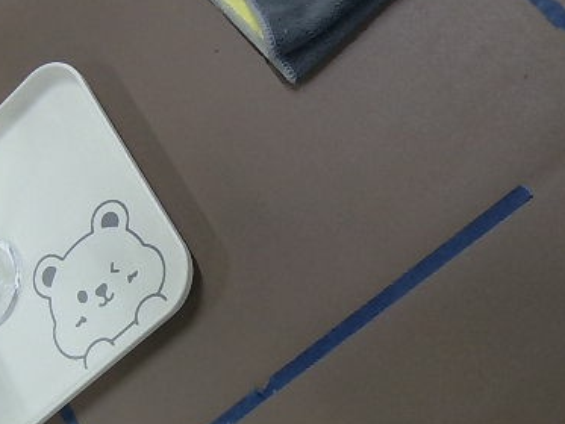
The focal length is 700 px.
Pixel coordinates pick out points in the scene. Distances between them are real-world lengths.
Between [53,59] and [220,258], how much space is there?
0.22 metres

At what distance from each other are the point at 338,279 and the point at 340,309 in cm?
1.8

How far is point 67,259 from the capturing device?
499mm

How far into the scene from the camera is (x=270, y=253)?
43.5 centimetres

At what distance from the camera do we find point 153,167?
19.14 inches

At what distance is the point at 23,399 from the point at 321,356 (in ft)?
0.75

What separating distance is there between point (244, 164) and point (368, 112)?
0.09 m

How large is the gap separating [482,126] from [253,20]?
165mm

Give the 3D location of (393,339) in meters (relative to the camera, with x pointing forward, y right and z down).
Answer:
(0.391, 0.063, 0.072)

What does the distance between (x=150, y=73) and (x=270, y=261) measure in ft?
0.55

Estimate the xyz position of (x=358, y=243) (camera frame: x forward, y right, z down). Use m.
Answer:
(0.412, 0.045, 0.018)

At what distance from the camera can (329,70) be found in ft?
1.46

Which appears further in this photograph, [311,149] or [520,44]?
[311,149]

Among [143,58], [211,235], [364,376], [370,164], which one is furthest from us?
[143,58]

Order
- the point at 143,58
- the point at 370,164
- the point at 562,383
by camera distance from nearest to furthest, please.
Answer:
the point at 562,383
the point at 370,164
the point at 143,58

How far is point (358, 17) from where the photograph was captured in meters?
0.44

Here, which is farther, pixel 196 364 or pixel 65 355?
pixel 65 355

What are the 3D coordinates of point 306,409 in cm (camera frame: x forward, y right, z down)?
(40.3, 1.4, 11.6)

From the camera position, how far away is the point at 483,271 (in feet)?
1.24

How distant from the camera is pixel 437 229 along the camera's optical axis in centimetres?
39.4

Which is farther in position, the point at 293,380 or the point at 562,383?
the point at 293,380

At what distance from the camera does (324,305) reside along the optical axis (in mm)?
413

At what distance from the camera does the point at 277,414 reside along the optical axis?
41.0 cm
